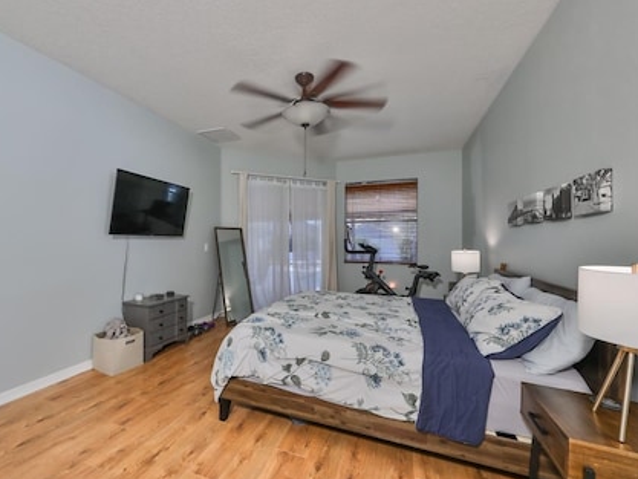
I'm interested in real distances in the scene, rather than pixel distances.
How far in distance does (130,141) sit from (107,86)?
0.54 m

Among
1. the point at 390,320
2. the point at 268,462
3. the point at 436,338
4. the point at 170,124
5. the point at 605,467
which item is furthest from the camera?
the point at 170,124

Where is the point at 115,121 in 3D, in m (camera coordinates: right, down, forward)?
(-2.05, -1.18, 2.93)

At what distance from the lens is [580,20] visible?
2.02 meters

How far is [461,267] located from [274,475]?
9.48ft

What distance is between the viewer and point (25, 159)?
2.16 metres

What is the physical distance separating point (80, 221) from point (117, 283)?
752mm

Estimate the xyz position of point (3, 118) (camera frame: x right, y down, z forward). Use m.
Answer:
(-2.32, -0.89, 2.02)

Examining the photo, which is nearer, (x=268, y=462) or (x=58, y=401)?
(x=268, y=462)

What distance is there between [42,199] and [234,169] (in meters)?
2.79

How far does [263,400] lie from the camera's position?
6.86ft

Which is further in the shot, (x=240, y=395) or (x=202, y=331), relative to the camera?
(x=202, y=331)

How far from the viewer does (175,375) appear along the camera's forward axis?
2.76 m

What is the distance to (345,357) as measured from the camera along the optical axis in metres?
1.98

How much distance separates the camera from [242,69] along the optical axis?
2.65 metres

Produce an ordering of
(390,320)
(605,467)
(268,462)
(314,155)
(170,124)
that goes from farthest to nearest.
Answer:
(314,155)
(170,124)
(390,320)
(268,462)
(605,467)

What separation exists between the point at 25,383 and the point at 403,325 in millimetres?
2901

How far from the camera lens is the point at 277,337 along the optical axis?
6.93 feet

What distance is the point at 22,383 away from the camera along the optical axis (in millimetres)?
2175

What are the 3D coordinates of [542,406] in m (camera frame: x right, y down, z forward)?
(0.85, 0.66, 1.46)

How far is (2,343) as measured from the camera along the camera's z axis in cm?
205

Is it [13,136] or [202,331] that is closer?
[13,136]

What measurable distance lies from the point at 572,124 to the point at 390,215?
3.53 m
